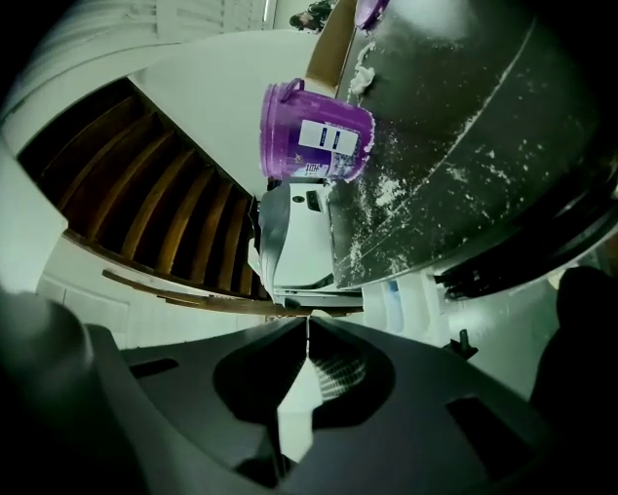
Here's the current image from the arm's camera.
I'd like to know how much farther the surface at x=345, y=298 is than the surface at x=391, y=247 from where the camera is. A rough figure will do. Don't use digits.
sixty-three centimetres
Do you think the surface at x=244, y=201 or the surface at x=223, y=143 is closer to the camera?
the surface at x=223, y=143
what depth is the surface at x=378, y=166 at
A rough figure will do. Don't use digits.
eighteen centimetres
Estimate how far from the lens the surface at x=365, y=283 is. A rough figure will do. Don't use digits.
twenty-one centimetres
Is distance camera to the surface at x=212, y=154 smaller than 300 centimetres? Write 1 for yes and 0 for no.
1
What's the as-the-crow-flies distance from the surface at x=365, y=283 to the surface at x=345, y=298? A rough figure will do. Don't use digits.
sixty-three centimetres
